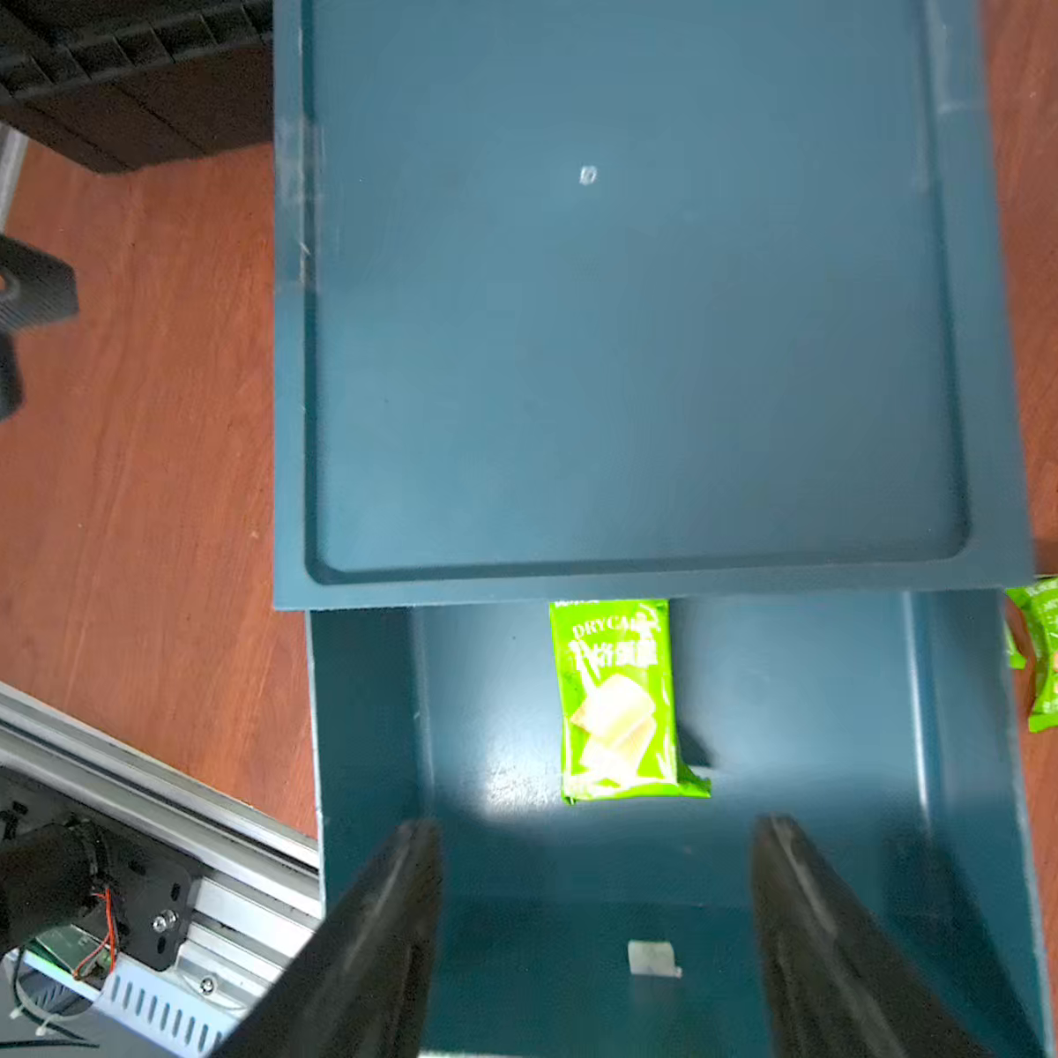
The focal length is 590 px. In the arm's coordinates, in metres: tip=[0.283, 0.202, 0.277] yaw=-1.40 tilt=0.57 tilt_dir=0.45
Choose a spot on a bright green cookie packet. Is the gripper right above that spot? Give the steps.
Bright green cookie packet: pixel (607, 637)
Spot straight below the gripper: (663, 714)
Offset right in the image ≈ -0.019 m
Offset up in the image ≈ 0.024 m
Image right, in the arm's axes = (cos(yaw), sin(yaw)) = (cos(-1.40), sin(-1.40)) = (0.170, -0.985)
Image up, in the arm's axes = (-sin(yaw), cos(yaw)) = (0.985, 0.170)
Move = offset right × image right + offset up × image up = -0.019 × (0.170, -0.985) + 0.024 × (0.985, 0.170) = (0.020, 0.023) m
Goal = tip + move = (0.283, 0.202) + (0.020, 0.023) = (0.303, 0.225) m
Length of the move = √(0.020² + 0.023²) = 0.030 m
Lined up (within 0.02 m)? 0.030 ≥ 0.02, so no
